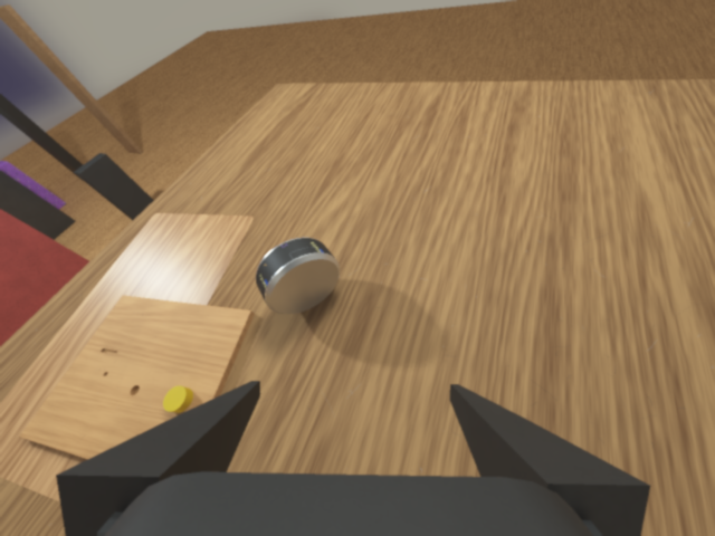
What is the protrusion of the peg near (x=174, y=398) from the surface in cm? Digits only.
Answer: 1.1
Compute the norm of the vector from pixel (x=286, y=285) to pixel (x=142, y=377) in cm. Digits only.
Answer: 19.6
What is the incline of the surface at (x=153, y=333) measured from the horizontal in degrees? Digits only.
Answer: 0
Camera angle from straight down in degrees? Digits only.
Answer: 35
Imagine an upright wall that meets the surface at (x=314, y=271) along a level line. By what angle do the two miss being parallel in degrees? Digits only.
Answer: 0
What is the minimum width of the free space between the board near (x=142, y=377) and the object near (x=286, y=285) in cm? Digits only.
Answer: 3.5
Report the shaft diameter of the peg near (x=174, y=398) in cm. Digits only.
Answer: 2.3
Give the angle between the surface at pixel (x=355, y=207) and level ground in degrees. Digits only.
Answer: 0
